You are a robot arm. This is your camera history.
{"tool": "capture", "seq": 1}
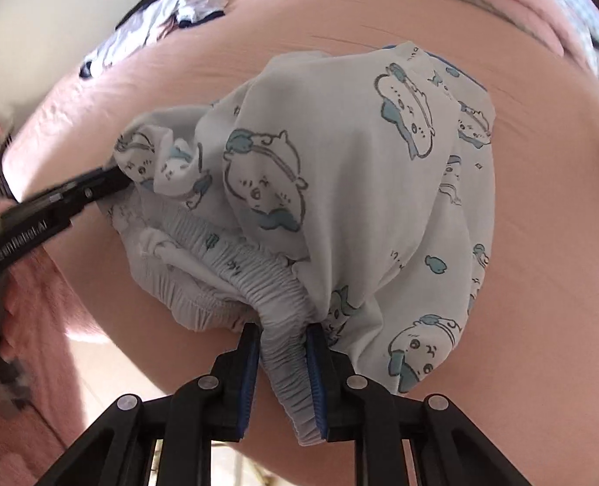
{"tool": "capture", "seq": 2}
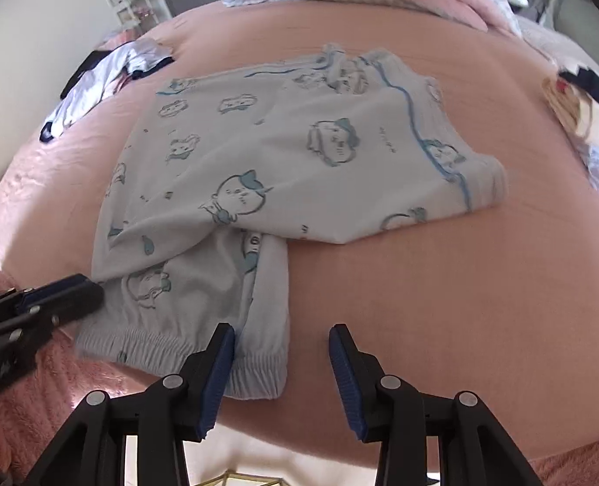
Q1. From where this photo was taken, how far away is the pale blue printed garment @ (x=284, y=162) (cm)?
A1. 15.7cm

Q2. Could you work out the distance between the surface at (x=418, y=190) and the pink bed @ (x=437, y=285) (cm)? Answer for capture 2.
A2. 5.7cm

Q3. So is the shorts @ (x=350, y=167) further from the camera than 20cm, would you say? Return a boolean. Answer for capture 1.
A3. false

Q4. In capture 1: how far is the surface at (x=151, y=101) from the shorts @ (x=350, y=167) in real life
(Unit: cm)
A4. 24.1cm

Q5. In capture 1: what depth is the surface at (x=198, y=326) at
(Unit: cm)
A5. 11.5cm

